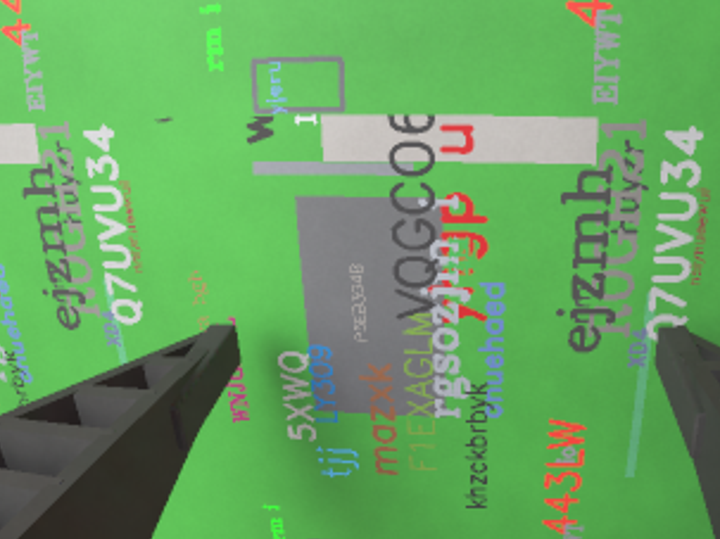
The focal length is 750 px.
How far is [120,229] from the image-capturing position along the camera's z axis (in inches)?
6.22

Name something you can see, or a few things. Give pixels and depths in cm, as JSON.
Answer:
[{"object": "book", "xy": [369, 172], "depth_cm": 14.2}]

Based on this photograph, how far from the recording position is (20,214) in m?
0.162

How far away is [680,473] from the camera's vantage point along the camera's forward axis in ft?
0.515

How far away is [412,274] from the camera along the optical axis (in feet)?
0.489

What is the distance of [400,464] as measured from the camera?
169mm

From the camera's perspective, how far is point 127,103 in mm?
146

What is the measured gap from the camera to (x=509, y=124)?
5.26 inches

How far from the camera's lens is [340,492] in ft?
0.575
